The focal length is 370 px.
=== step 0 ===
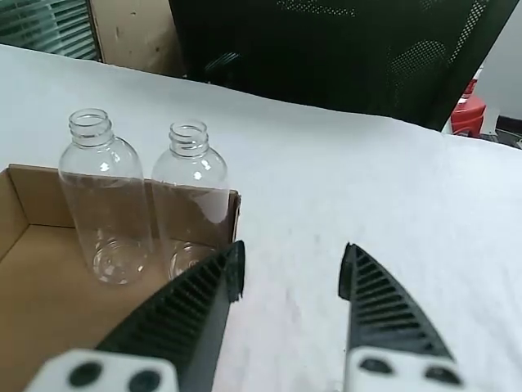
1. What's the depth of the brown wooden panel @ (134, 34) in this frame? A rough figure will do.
46 inches
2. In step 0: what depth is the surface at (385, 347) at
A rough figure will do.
3 inches
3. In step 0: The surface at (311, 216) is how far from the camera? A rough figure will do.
12 inches
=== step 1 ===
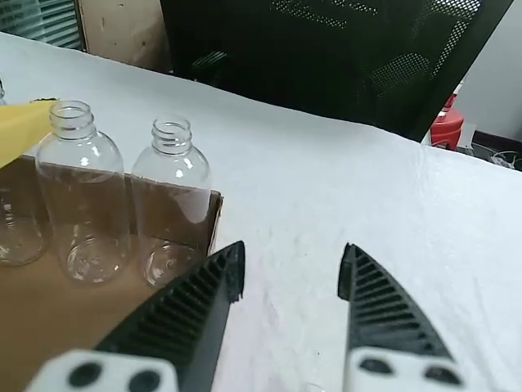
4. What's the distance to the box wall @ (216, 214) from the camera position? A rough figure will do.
9 inches
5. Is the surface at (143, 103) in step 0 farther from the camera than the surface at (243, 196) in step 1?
yep
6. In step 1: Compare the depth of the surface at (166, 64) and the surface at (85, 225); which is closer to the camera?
the surface at (85, 225)
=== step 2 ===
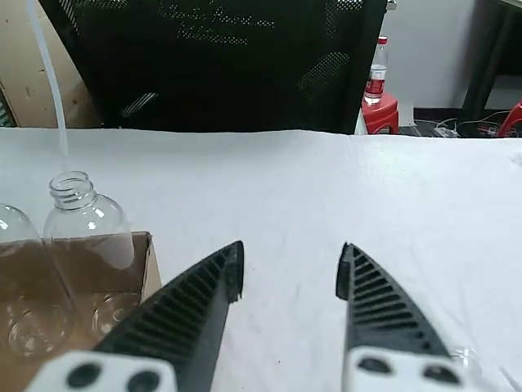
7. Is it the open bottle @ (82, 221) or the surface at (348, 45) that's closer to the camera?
the open bottle @ (82, 221)
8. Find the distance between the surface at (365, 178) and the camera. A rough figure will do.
15 inches
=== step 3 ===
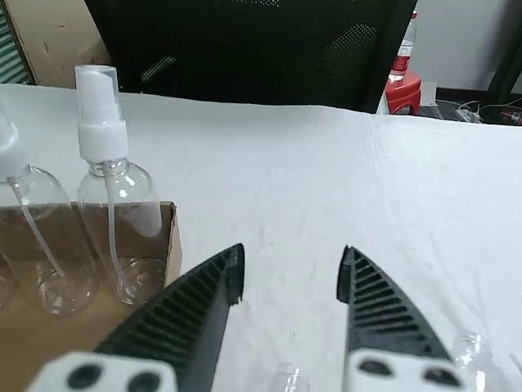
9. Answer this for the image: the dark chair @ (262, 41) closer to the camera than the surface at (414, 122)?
nope
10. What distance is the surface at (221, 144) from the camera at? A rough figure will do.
15 inches
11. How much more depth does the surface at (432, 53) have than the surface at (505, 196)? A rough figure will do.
58 inches
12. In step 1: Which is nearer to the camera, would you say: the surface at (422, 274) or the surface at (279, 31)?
the surface at (422, 274)
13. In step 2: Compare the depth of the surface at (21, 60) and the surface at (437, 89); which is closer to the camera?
the surface at (21, 60)
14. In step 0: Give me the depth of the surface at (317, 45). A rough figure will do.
20 inches
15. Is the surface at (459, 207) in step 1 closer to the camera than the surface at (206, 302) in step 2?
nope
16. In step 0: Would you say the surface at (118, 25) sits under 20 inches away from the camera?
nope
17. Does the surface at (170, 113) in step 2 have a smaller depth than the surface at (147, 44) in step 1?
yep
